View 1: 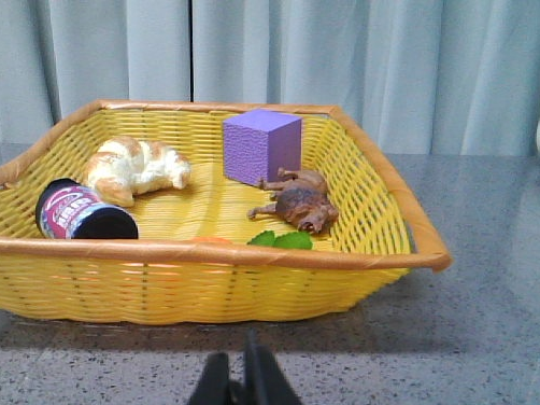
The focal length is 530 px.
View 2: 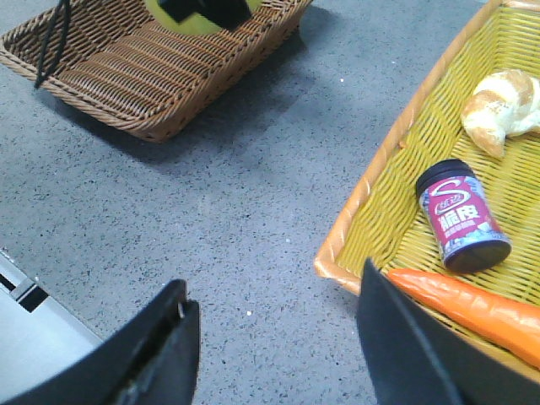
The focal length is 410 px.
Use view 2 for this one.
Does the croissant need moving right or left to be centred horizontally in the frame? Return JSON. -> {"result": "left"}
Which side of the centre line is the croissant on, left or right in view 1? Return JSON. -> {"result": "left"}
